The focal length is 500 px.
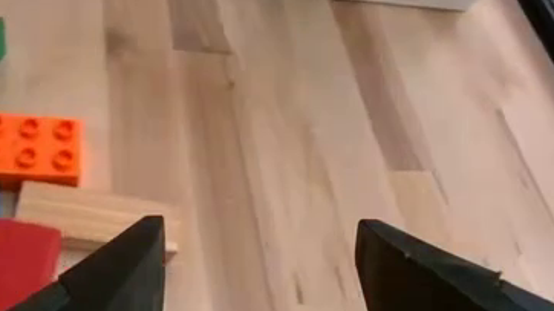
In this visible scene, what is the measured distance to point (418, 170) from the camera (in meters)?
0.344

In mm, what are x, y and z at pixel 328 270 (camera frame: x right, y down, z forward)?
(27, 63, 277)

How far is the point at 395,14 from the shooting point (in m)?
0.423

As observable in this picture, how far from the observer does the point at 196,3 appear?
0.337m

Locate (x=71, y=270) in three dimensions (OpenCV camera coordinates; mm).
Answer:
(-33, 19, 77)

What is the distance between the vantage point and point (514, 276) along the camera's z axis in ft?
1.088

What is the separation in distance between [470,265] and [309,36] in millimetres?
303

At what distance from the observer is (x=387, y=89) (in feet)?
1.222

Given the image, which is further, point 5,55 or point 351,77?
point 351,77

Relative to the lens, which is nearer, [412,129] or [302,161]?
[302,161]

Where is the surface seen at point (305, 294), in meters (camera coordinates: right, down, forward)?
(0.014, 0.073, 0.264)

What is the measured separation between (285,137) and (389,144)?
7.8 cm

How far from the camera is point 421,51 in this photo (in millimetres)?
412

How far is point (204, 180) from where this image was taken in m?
0.273

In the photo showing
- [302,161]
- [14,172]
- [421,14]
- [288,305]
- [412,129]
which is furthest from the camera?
[421,14]

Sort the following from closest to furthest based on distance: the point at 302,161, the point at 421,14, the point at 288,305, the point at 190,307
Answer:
the point at 190,307 < the point at 288,305 < the point at 302,161 < the point at 421,14

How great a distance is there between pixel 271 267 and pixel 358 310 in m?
0.053

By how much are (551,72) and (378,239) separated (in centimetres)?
45.1

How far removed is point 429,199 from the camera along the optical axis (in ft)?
1.096

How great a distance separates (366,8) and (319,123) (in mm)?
136

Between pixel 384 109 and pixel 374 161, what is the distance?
0.048m

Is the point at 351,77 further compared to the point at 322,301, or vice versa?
the point at 351,77

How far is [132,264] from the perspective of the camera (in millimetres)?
80
